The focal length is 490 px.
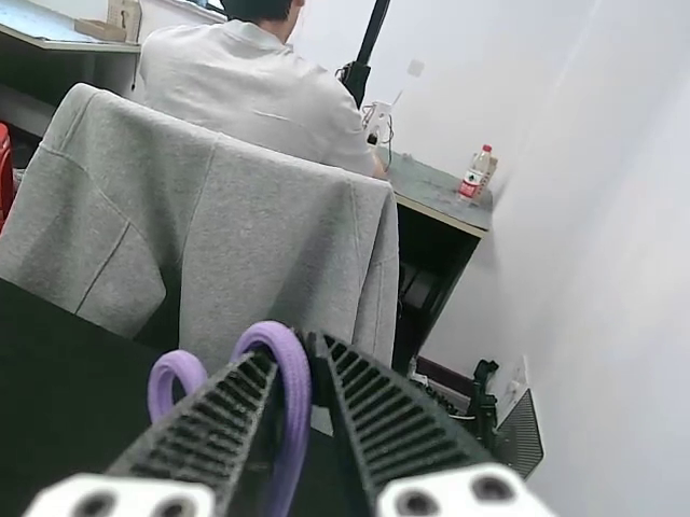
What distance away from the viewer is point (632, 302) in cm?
109.9

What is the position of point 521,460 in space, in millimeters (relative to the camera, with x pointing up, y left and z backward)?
(-540, -478, -1277)

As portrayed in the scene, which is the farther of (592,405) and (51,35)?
(51,35)

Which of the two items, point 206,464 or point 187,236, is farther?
point 187,236

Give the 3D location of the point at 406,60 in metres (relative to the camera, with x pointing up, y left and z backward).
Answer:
(0.734, -0.263, -1.860)

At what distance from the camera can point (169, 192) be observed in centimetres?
66.6

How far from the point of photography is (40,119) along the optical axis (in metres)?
2.278

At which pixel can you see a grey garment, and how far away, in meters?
[217, 236], 0.679 meters

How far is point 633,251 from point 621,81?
2.100ft

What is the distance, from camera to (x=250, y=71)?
0.819 meters

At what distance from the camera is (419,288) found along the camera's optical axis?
203.7 cm

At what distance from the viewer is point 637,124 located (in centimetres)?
142.9

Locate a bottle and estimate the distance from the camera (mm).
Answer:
[477,173], 1831 mm

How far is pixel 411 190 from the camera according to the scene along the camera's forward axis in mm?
1713

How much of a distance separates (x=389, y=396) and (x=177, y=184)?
0.614 meters

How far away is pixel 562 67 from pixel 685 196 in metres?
0.839

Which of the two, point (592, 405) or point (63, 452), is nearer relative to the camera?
point (63, 452)

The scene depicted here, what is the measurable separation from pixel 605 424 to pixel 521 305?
85.6 centimetres

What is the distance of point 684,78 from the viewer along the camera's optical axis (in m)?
1.246
